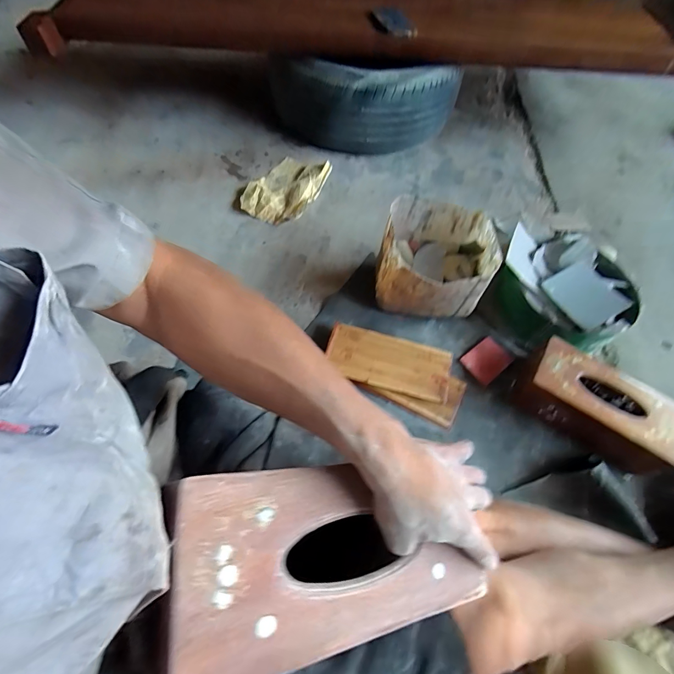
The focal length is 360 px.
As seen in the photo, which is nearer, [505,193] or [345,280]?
[345,280]

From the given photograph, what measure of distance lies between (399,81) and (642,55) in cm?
63.3

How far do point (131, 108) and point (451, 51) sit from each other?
969 millimetres

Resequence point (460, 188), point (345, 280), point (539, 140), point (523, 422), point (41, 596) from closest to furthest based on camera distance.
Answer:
1. point (41, 596)
2. point (523, 422)
3. point (345, 280)
4. point (460, 188)
5. point (539, 140)

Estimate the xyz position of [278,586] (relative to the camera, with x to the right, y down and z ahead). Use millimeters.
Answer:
(-39, 167, 244)

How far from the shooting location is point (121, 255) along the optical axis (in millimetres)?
241

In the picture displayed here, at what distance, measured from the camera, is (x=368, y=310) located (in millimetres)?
817

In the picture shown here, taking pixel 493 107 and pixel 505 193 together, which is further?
pixel 493 107

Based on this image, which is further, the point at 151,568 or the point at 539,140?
the point at 539,140

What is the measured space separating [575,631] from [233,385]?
438 millimetres

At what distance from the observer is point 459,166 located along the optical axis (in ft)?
3.415

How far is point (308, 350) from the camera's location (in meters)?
0.281

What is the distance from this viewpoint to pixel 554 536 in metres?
0.473

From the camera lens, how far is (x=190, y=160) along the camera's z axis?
1.060 m

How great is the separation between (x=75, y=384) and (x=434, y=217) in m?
0.739

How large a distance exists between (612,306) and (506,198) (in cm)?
49.0

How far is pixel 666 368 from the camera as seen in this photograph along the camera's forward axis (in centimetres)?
77.8

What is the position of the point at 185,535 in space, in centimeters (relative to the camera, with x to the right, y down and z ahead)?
(-9.5, 12.4, 22.8)

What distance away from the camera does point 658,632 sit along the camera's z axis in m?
0.533

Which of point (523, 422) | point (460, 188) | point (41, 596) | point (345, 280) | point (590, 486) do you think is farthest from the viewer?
point (460, 188)

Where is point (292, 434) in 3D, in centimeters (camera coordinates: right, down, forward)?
(-4.7, 10.4, 38.9)

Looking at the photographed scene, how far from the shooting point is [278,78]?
1016 millimetres

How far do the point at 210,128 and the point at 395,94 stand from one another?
0.559 metres
